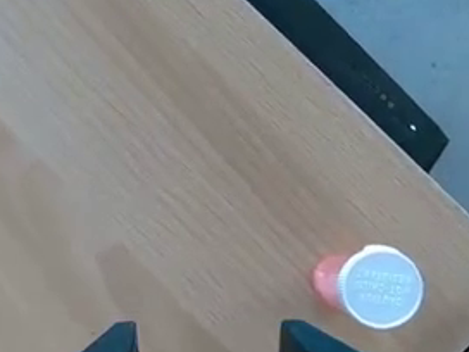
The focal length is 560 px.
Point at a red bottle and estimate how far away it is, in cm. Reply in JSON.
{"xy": [375, 287], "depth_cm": 18.2}
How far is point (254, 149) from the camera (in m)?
0.248
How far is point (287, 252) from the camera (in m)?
0.246
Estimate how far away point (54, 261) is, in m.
0.252
